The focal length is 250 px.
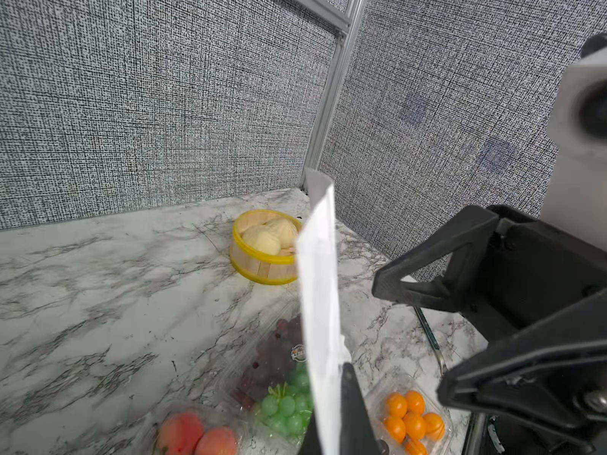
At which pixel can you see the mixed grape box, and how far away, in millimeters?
[280,374], 310 millimeters

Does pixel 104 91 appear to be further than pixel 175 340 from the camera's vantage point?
Yes

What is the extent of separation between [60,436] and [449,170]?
762 millimetres

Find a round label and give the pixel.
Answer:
[299, 351]

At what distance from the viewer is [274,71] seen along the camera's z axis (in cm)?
63.2

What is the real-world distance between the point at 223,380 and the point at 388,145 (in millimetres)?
639

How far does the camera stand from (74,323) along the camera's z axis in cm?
36.0

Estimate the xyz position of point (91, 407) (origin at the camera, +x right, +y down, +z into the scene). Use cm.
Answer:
(-22.4, 18.1, 29.9)

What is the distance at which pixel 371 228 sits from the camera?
2.598ft

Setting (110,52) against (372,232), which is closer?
(110,52)

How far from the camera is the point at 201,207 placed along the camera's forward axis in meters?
0.63

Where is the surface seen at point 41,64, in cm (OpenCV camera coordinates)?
(-35.6, -21.0, 40.1)

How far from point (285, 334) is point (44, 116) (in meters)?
0.47

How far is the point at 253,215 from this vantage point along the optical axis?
0.56m

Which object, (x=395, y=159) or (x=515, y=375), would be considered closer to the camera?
(x=515, y=375)

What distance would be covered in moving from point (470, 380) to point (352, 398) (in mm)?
38

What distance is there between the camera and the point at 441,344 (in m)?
0.50

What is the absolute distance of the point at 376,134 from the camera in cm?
71.6

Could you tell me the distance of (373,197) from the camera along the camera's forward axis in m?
0.76
